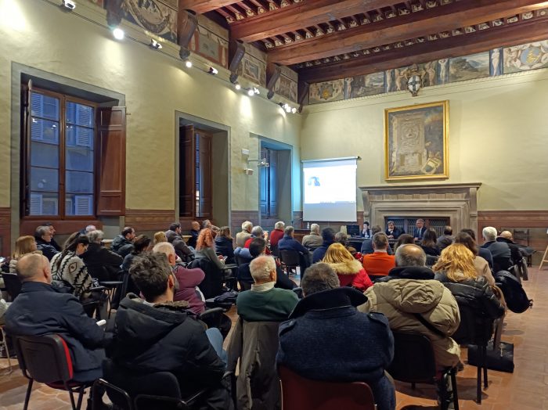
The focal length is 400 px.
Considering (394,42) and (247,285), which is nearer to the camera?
(247,285)

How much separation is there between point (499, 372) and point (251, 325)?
2383 mm

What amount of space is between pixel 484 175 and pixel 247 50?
280 inches

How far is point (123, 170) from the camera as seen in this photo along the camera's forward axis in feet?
23.6

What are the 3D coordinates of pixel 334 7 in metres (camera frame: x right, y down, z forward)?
(1.30, -4.22, 8.59)

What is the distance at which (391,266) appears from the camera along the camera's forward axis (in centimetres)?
420

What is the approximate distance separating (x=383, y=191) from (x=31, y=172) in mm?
8883

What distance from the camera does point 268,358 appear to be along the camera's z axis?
2.30m

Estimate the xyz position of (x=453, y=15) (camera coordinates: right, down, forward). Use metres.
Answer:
(4.03, -4.25, 9.02)

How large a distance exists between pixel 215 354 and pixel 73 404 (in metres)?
1.13

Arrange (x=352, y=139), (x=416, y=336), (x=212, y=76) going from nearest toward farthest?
(x=416, y=336) < (x=212, y=76) < (x=352, y=139)

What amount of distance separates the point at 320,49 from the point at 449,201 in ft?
17.5

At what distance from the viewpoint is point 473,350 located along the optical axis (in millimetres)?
3699

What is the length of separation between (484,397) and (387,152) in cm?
962

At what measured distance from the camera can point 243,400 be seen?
7.67 feet

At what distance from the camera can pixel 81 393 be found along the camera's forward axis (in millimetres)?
2312

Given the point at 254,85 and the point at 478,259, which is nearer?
the point at 478,259

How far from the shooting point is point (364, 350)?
1.70 metres

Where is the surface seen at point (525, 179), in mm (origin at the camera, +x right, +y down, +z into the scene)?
(6393, -646, 10219)

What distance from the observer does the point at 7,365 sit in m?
3.62

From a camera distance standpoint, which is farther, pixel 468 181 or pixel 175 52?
pixel 468 181

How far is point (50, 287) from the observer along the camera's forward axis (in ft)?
7.77

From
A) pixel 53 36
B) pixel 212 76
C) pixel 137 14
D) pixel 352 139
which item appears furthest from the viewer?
pixel 352 139
